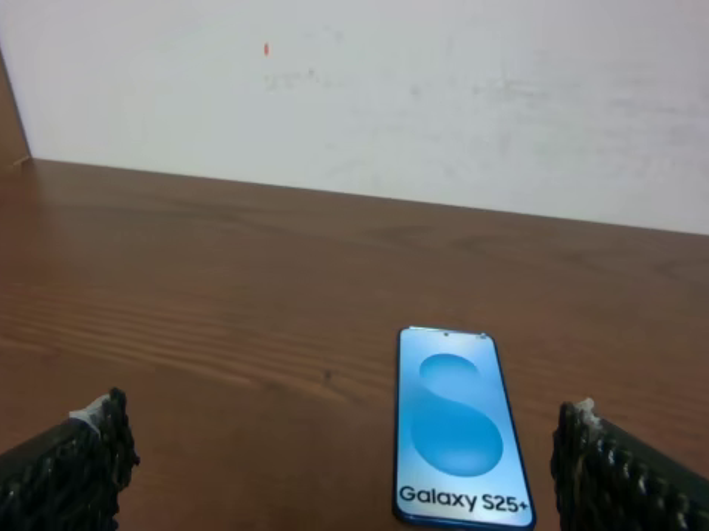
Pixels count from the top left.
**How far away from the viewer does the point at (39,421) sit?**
0.292 meters

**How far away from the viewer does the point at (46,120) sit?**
0.638 meters

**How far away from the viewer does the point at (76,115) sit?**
0.628 meters

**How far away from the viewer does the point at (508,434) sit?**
0.295 meters

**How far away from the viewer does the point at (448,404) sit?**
0.312 meters

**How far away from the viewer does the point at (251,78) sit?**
0.570 meters

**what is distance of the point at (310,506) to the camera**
0.256 meters

